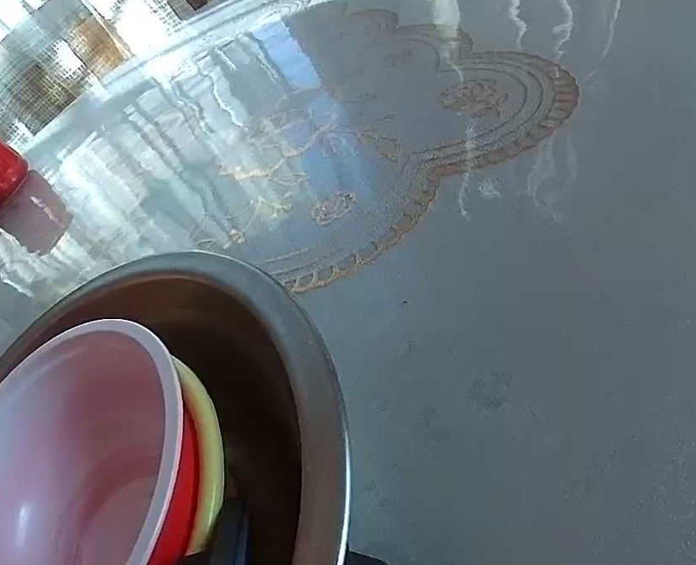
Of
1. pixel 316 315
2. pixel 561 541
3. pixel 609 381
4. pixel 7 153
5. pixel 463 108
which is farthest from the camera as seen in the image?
pixel 7 153

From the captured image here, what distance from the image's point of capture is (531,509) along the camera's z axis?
11.5cm

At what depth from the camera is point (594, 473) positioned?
115 millimetres

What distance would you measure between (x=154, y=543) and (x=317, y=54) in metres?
0.352

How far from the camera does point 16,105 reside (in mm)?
905

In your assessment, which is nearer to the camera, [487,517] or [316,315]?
[487,517]

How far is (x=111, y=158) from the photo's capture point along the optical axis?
420 millimetres

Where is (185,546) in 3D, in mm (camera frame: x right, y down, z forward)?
(-33, 53, 92)

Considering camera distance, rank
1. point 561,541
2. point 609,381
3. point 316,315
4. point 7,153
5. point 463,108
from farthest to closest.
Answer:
point 7,153
point 463,108
point 316,315
point 609,381
point 561,541

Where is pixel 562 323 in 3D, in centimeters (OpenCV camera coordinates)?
(6.5, 1.0, 14.6)

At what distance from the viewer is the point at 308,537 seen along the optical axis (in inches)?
3.30

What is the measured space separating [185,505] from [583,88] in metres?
0.235

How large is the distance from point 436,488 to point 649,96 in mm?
195

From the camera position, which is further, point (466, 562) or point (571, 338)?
point (571, 338)

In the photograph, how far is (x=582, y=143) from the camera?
0.192 metres

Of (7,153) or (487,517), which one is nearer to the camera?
(487,517)

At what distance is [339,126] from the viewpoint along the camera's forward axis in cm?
27.2

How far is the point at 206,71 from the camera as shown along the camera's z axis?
18.00 inches

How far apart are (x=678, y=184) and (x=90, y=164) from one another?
18.36 inches

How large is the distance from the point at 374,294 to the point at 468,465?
7.3 cm

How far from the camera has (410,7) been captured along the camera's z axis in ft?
1.175

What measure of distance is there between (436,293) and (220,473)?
0.097 metres

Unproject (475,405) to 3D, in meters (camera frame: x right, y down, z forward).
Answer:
(0.037, 0.034, 0.141)
